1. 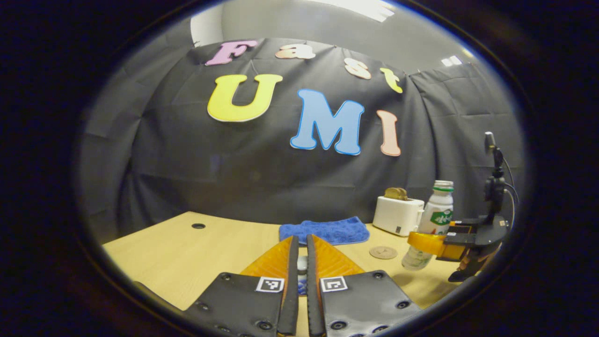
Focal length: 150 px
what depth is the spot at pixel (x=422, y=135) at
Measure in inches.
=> 33 inches
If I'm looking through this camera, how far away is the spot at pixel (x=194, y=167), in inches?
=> 24 inches
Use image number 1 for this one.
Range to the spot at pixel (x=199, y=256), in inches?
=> 8 inches
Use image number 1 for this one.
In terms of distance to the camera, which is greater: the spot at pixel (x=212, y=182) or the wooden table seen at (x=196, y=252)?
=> the spot at pixel (x=212, y=182)
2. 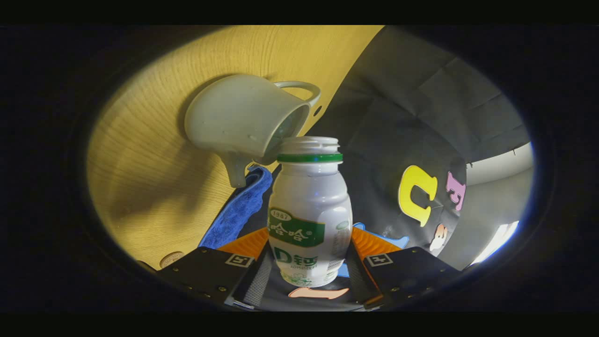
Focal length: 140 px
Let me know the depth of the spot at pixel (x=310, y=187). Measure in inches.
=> 3 inches
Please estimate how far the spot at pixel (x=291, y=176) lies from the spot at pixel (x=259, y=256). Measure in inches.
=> 3 inches
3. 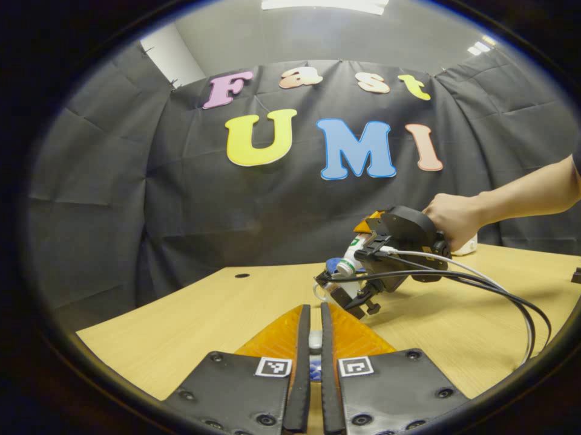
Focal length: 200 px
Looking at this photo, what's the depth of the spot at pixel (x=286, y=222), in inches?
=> 31 inches
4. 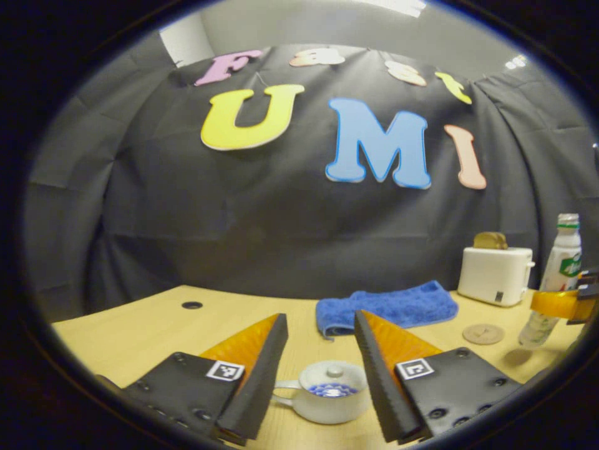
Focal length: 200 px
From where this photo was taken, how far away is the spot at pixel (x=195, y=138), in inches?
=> 23 inches
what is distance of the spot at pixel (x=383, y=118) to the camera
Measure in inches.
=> 24 inches
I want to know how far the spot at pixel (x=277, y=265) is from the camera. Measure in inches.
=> 25 inches
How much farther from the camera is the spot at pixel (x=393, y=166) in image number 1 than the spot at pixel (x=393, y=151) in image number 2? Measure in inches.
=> 13 inches
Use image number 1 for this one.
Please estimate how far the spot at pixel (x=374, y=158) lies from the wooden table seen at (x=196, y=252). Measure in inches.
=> 36 inches
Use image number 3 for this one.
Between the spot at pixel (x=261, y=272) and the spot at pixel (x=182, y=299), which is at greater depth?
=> the spot at pixel (x=261, y=272)
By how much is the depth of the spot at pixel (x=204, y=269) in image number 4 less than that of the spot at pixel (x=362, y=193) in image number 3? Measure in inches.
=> 6 inches
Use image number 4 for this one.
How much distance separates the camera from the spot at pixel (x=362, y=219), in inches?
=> 24 inches
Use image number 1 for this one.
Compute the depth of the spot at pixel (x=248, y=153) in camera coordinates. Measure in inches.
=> 26 inches
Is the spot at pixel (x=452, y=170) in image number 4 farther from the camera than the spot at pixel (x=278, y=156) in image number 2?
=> yep
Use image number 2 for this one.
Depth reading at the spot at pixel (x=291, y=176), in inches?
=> 3 inches
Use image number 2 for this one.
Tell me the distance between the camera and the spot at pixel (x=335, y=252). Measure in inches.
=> 4 inches
